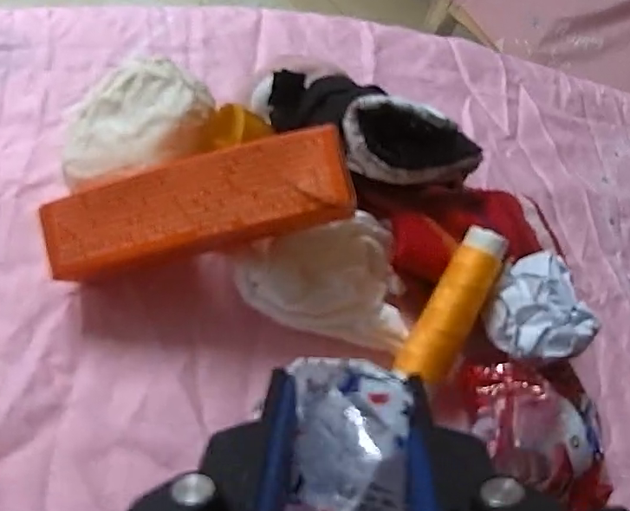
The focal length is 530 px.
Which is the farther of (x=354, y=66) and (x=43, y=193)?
(x=354, y=66)

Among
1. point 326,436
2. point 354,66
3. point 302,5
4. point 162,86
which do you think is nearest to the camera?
point 326,436

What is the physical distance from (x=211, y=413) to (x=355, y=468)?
0.06m

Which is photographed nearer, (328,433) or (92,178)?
(328,433)

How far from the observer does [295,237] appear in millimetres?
161

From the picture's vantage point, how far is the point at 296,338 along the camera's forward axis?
0.556 feet

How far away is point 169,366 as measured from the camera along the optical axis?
0.15 meters

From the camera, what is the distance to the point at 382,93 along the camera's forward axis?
190 millimetres

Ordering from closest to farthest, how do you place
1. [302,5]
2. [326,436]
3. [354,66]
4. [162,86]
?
[326,436], [162,86], [354,66], [302,5]

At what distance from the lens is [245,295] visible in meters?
0.16

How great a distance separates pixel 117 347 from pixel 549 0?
156.1 cm

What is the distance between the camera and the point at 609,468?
163mm

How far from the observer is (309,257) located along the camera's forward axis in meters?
0.16

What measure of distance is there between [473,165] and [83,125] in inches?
5.64

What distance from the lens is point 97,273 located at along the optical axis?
152mm

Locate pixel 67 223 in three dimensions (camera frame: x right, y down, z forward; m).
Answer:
(-0.072, -0.010, 0.144)

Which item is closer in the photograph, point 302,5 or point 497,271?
point 497,271

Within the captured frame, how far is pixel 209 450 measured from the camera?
0.302ft

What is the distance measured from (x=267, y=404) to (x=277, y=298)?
54mm

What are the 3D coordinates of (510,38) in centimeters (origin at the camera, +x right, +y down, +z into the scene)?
(58.7, -66.5, 145.4)

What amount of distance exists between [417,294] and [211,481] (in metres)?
0.12

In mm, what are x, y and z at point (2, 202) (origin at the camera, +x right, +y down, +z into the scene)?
(-115, -20, 171)

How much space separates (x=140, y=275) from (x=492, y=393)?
4.54 inches
